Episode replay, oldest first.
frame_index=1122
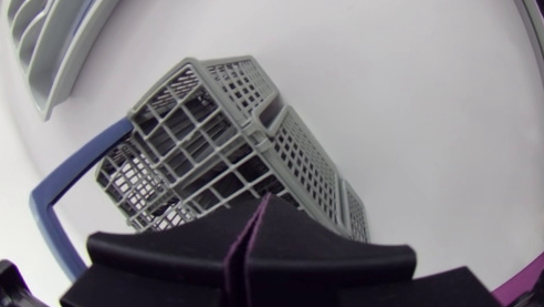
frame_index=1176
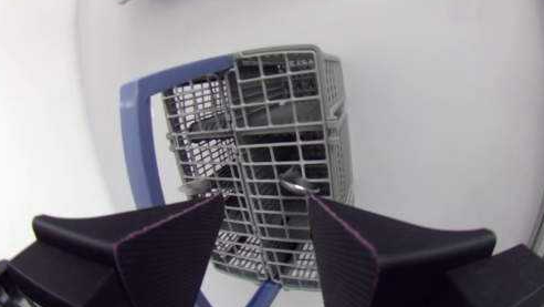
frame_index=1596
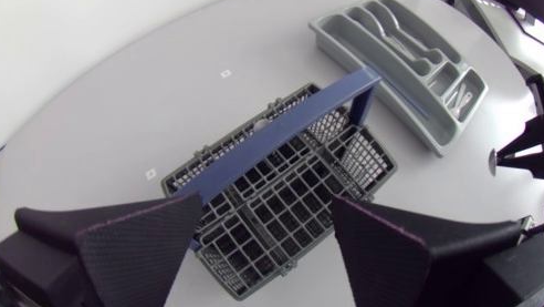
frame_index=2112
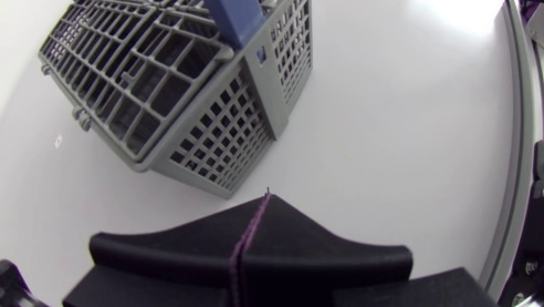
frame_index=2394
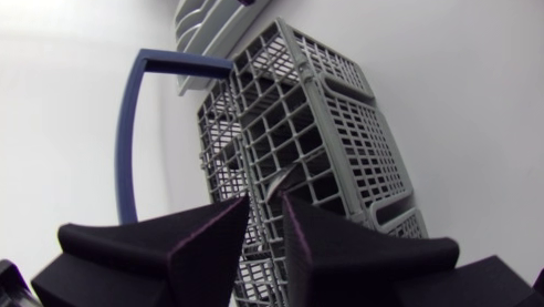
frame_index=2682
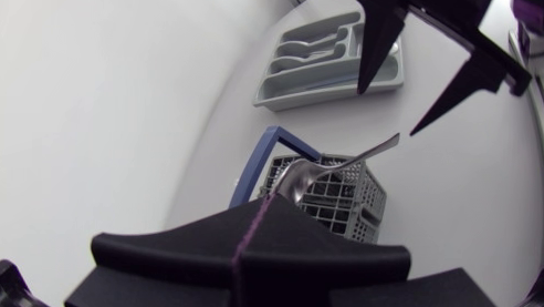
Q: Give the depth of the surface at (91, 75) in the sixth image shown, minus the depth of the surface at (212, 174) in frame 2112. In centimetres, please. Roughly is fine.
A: 40 centimetres.
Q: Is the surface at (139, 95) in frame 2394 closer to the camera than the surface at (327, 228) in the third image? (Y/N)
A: N.
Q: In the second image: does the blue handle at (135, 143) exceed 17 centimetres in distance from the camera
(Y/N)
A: N.
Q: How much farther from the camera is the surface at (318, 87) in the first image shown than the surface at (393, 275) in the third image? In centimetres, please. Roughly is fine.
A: 18 centimetres.
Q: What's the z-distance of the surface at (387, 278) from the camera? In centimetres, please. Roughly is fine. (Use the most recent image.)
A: 4 centimetres.
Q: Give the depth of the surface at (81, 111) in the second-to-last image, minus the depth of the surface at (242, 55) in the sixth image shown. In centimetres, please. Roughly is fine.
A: -38 centimetres.
